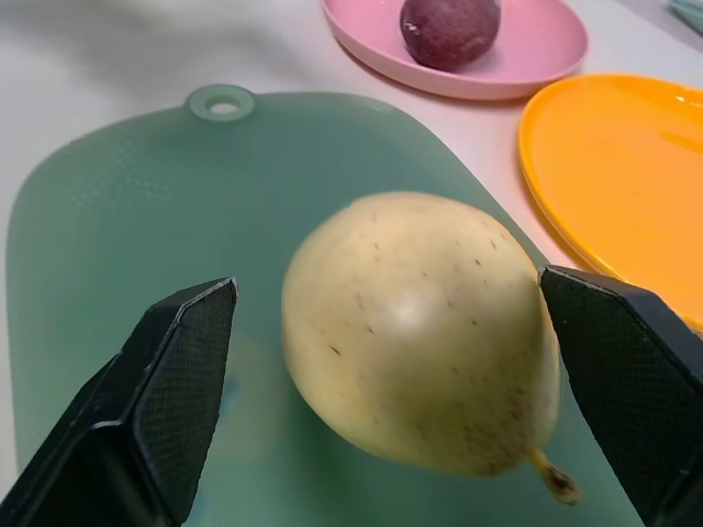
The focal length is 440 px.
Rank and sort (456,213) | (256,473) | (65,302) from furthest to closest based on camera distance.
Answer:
(65,302)
(256,473)
(456,213)

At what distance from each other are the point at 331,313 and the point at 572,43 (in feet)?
1.018

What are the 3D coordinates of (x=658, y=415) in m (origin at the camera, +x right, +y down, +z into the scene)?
(0.046, 0.023, 0.064)

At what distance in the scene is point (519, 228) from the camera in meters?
0.210

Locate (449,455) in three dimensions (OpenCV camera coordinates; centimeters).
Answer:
(2.0, 3.8, 8.5)

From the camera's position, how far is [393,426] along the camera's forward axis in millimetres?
88

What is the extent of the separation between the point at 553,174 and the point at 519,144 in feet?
0.084

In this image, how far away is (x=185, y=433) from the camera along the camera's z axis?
0.069 m

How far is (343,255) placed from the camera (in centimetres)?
9.7

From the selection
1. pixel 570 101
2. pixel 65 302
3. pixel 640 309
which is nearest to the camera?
pixel 640 309

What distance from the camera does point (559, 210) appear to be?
215mm

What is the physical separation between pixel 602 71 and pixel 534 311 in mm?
319

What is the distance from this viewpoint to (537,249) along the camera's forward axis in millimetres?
204

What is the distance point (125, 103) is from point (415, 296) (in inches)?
8.29

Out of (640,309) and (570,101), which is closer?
(640,309)

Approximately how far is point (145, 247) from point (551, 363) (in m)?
0.151

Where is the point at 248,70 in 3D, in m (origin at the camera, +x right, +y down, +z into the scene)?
(-0.059, -0.115, 0.259)

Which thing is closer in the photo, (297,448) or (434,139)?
(297,448)

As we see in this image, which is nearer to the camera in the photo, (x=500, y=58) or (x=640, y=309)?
(x=640, y=309)

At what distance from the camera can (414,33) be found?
0.262m

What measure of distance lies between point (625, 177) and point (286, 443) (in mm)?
232

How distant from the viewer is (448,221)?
0.099 m

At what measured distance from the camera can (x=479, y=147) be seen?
0.806 feet
